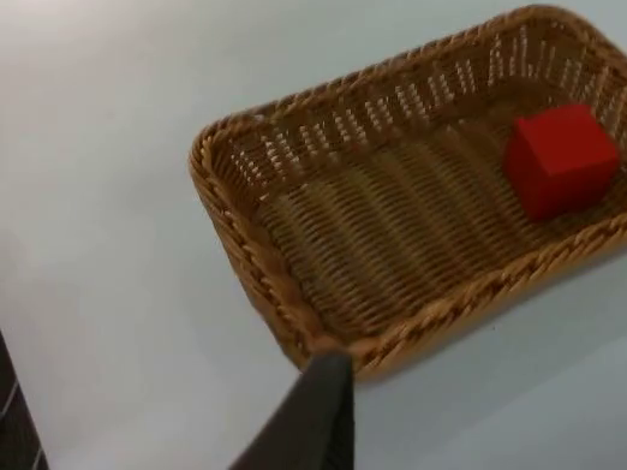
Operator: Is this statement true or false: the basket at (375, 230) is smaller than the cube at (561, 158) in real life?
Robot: false
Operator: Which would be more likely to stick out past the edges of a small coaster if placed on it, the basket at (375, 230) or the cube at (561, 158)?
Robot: the basket
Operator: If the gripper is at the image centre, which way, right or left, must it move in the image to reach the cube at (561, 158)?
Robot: right
